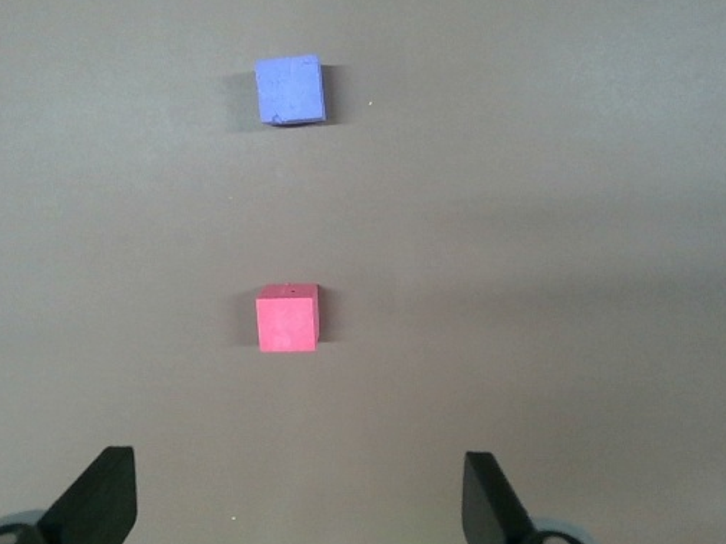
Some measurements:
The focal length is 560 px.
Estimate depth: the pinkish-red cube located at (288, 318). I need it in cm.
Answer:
approx. 58.3 centimetres
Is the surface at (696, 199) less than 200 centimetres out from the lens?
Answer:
yes
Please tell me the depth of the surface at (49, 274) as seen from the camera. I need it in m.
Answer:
approx. 0.626 metres
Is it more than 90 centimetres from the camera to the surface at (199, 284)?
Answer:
no
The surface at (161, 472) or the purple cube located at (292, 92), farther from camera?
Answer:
the surface at (161, 472)
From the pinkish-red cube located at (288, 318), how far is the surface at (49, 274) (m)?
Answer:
approx. 0.292 metres
